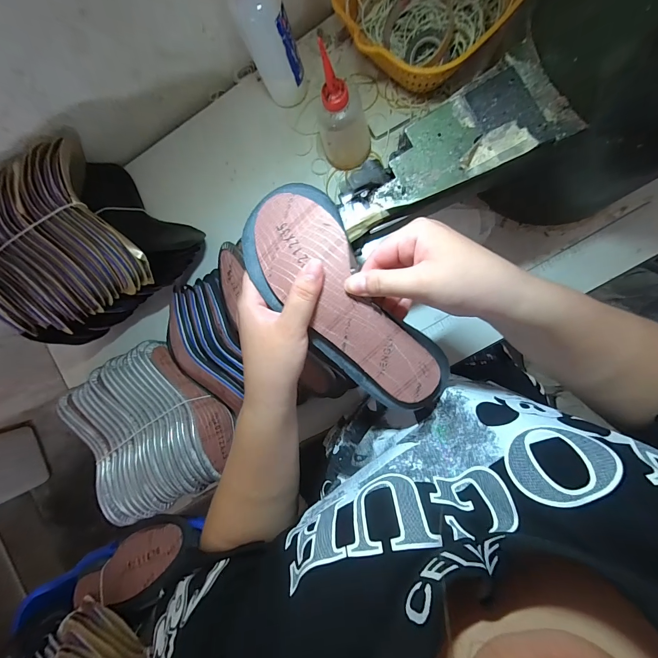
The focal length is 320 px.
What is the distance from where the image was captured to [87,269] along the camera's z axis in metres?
0.387

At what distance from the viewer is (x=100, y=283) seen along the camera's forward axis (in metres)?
0.396

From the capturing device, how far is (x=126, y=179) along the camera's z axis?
0.504 m

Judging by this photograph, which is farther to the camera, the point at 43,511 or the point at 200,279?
the point at 43,511

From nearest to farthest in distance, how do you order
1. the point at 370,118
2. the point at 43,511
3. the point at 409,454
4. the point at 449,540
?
the point at 449,540 → the point at 409,454 → the point at 370,118 → the point at 43,511

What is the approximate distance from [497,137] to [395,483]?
0.939 ft

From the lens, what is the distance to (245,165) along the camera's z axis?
1.617 feet

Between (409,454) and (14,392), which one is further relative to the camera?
(14,392)

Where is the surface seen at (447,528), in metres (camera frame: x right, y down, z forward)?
(0.076, 0.127, 0.207)

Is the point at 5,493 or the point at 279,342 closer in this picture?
the point at 279,342

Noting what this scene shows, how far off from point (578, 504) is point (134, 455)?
1.658 feet

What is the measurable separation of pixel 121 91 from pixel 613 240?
66.1 cm

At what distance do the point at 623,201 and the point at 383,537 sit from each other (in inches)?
19.98

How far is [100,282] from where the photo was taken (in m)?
0.395

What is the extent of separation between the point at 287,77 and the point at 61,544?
212.9 centimetres

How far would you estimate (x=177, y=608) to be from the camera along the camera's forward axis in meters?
0.293

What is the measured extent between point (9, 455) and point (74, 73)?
1615mm

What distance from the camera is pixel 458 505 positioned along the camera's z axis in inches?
8.75

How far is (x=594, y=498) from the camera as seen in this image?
0.173 metres

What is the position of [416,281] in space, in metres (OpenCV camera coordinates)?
(0.064, -0.034, 0.236)

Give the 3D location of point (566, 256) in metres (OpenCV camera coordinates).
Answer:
(0.315, -0.096, 0.430)

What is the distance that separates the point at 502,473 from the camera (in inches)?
8.36

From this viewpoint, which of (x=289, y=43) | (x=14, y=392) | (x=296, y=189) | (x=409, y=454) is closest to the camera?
(x=409, y=454)
